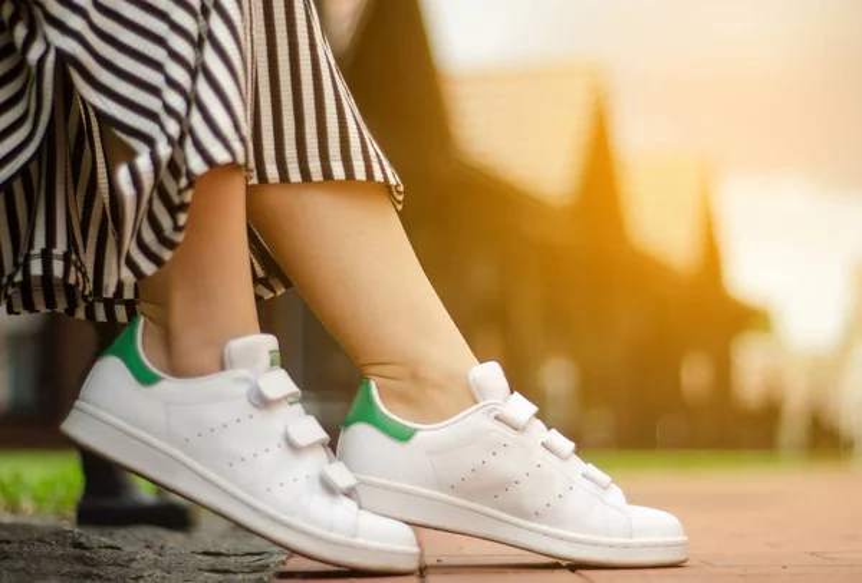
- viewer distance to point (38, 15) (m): 1.23
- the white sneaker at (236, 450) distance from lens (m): 1.29
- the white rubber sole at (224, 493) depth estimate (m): 1.29
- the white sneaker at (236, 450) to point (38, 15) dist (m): 0.32
